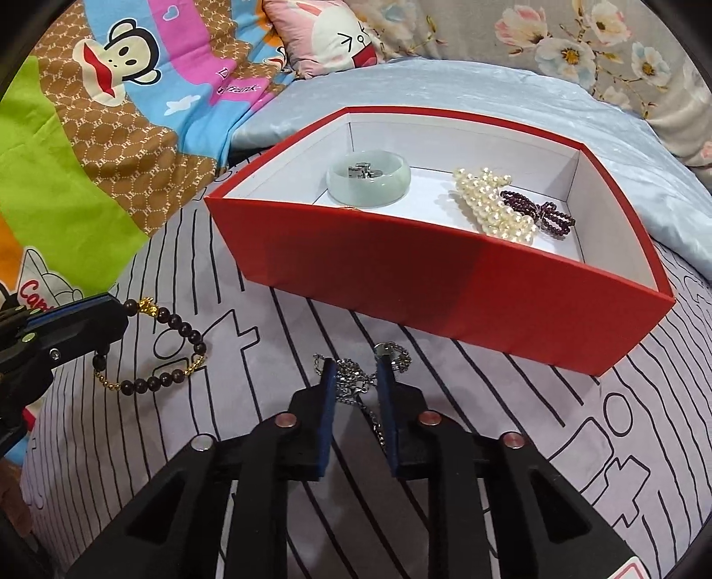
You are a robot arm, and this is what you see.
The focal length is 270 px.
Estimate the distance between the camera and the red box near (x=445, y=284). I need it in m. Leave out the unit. 0.103
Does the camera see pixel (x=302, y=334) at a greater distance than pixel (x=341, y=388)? yes
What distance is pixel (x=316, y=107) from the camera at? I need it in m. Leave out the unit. 0.317
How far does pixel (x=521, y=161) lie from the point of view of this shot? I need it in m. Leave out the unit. 0.191
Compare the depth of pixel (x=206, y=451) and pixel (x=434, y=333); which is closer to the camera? pixel (x=206, y=451)
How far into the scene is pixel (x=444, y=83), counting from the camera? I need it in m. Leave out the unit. 0.402
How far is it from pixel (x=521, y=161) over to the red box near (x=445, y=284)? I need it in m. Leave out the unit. 0.184
